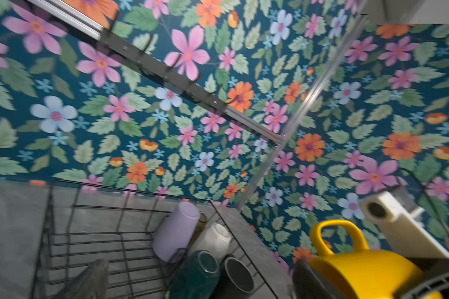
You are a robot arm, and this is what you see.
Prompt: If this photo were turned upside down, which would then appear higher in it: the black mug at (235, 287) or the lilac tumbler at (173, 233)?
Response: the black mug

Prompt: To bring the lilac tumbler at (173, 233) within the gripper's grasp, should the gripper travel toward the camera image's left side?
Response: yes

